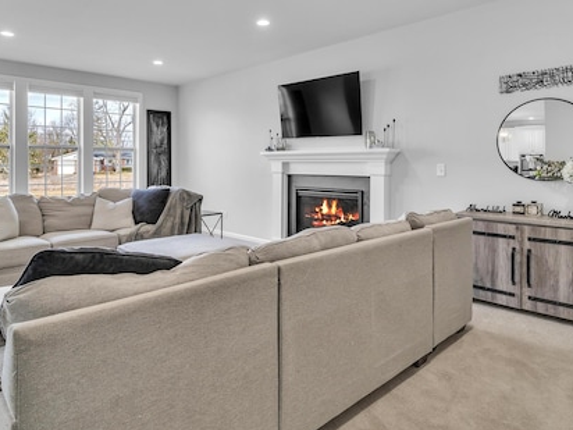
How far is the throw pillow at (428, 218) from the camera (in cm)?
268.4
